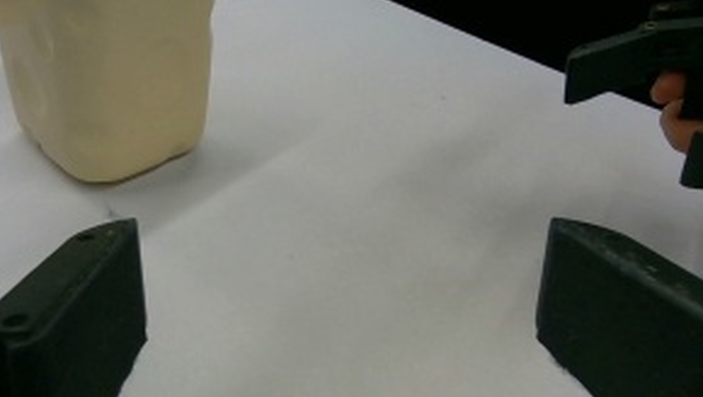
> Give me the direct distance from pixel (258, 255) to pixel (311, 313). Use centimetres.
about 4.1cm
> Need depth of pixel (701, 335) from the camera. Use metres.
about 0.069m
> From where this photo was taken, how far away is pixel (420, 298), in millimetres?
about 258mm
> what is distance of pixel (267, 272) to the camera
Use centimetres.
about 24.6cm
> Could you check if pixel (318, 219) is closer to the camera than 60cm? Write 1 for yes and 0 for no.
1
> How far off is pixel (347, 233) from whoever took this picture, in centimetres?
about 28.1cm
